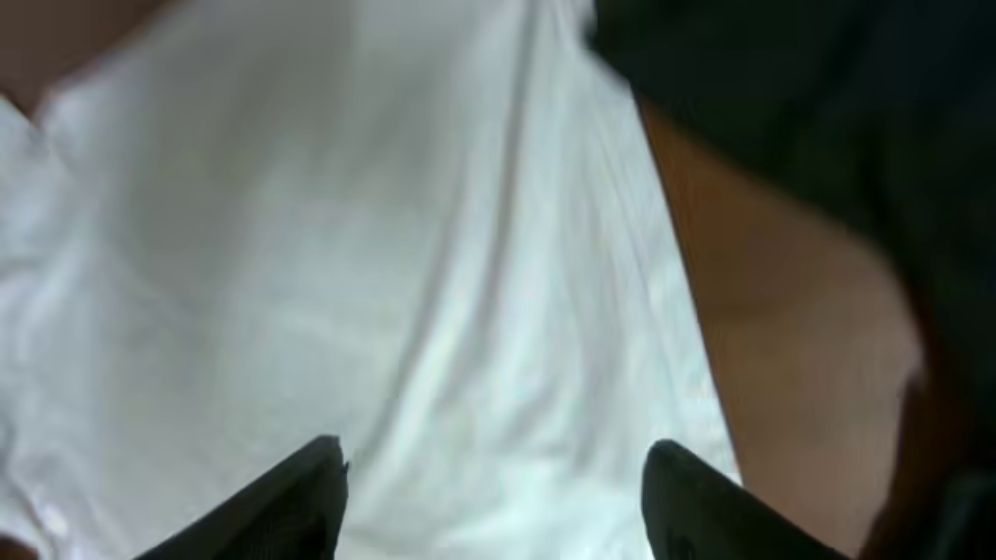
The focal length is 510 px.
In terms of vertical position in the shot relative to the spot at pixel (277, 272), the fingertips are further down.
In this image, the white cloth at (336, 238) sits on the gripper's left.
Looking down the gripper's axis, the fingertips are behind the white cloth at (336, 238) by 8.4in.
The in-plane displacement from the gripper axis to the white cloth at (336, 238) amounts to 3.7in to the left and 1.3in down.
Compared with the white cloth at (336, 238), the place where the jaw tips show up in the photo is lower.
